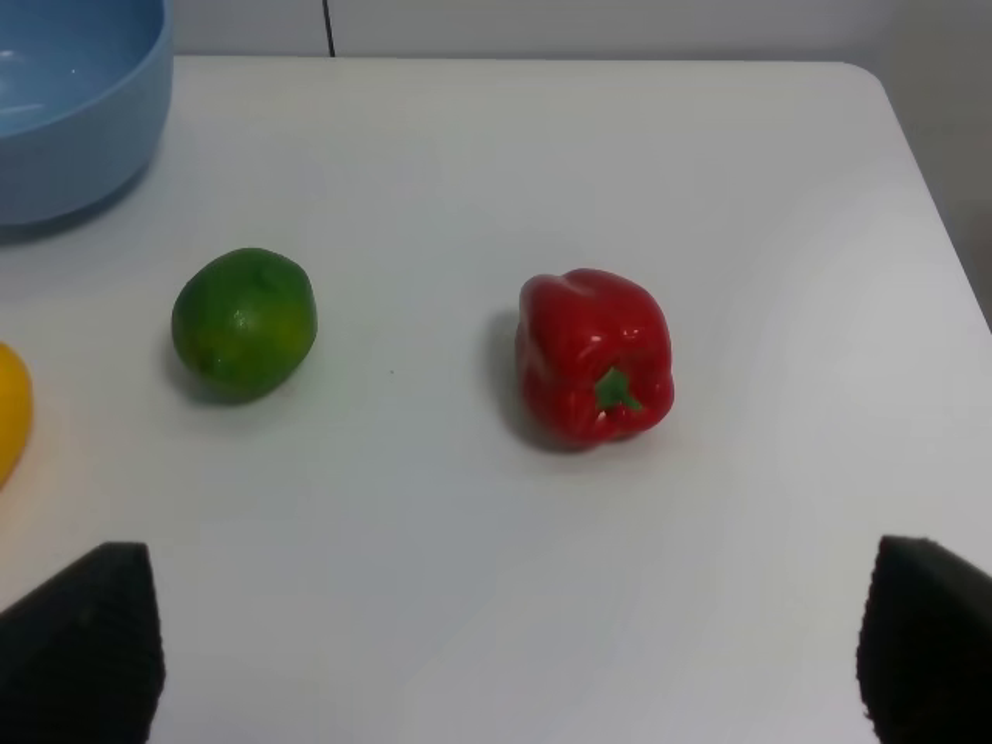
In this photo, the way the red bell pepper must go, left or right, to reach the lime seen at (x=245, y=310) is left.
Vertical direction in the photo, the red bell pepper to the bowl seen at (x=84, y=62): up.
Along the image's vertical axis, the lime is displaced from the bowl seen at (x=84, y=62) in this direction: down.
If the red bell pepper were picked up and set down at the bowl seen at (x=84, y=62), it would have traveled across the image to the left.
